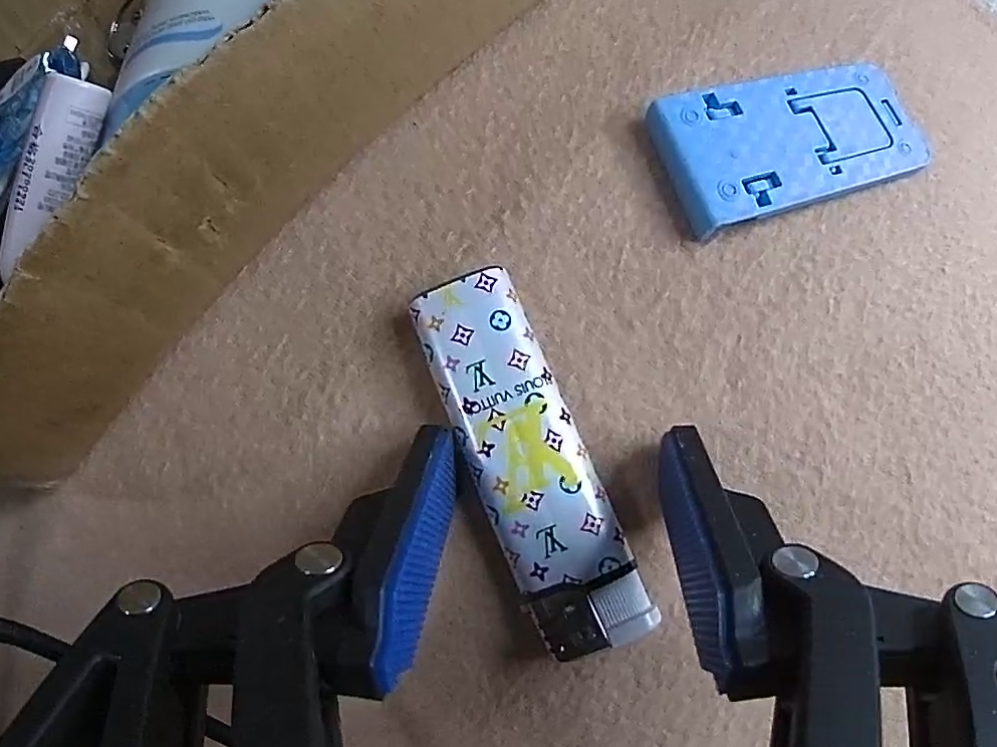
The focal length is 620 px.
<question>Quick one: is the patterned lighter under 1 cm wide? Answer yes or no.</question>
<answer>no</answer>
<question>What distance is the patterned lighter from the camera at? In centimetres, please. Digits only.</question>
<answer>11.2</answer>
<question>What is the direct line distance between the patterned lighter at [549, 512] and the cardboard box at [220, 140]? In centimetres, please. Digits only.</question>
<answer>9.1</answer>
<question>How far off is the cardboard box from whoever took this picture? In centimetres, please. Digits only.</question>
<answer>9.6</answer>
